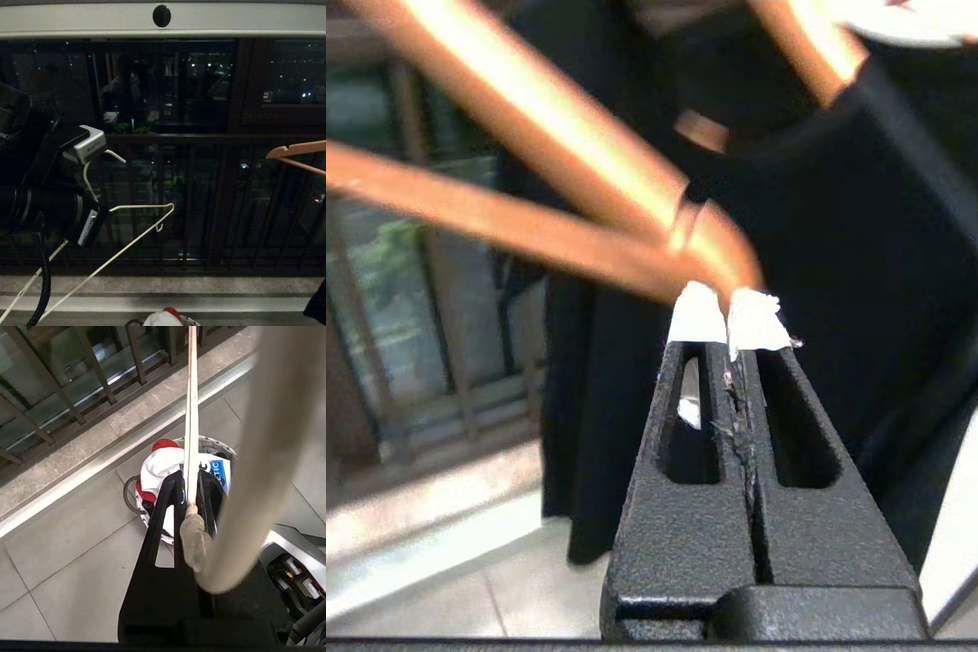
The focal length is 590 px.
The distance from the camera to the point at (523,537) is 1330 mm.
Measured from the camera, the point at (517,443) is 1244 mm away.
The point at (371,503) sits 1135 mm from the camera.
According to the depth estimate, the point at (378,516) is 1121 mm from the camera.
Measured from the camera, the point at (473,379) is 1149 mm away.
